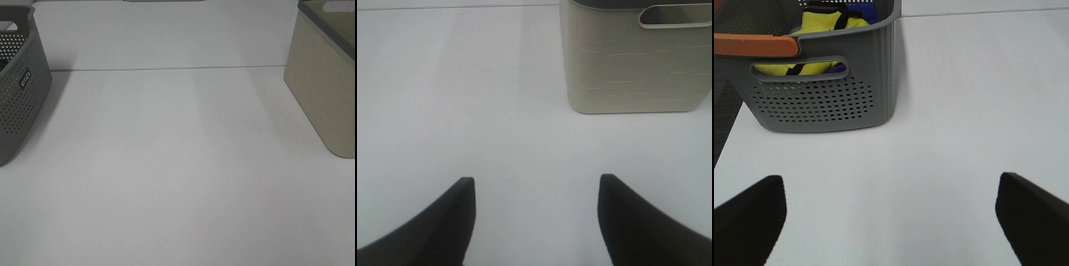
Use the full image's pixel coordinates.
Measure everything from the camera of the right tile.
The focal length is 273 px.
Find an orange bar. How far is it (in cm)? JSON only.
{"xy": [755, 45], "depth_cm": 29.3}
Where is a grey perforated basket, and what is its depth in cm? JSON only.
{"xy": [825, 94], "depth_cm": 36.6}
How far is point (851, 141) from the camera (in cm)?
42.6
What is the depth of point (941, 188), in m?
0.369
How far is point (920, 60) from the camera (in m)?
0.541
